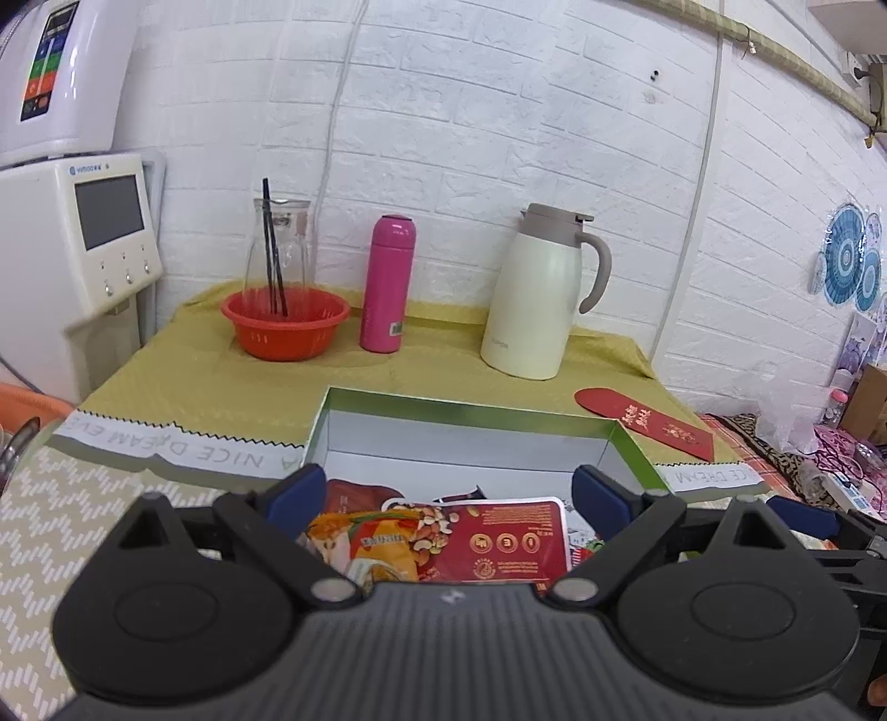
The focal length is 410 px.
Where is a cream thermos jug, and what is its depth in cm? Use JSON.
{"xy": [535, 294], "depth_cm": 58.6}
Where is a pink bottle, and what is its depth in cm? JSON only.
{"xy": [387, 282], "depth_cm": 57.2}
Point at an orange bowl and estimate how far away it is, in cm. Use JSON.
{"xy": [286, 324], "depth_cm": 47.2}
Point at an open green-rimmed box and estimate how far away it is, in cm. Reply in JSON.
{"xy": [466, 407], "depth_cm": 36.4}
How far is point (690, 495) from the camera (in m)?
0.402
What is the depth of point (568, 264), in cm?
57.4
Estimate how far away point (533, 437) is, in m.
0.385
